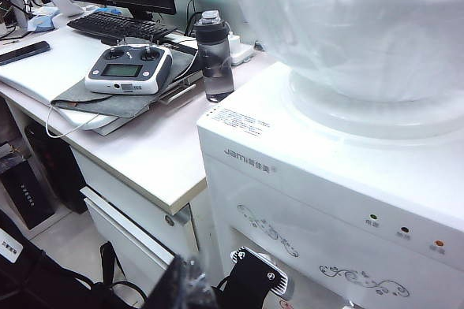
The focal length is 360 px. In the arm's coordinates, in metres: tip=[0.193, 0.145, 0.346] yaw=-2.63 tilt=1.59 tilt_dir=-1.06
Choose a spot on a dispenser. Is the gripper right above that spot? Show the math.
Dispenser: pixel (314, 167)
Where the gripper would land: below the image
Error right in the image ≈ 0.070 m
Error up in the image ≈ 0.190 m
Image right, in the arm's axes = (cos(yaw), sin(yaw)) = (cos(-2.63), sin(-2.63)) = (-0.872, -0.490)
Image up, in the arm's axes = (-sin(yaw), cos(yaw)) = (0.490, -0.872)
Move = error right × image right + error up × image up = 0.070 × (-0.872, -0.490) + 0.190 × (0.490, -0.872) = (0.032, -0.200) m
Target = tip + move = (0.193, 0.145) + (0.032, -0.200) = (0.225, -0.055) m
Distance to move = √(0.032² + (-0.200)²) = 0.203 m
Lined up (within 0.02 m)? 0.203 ≥ 0.02, so no
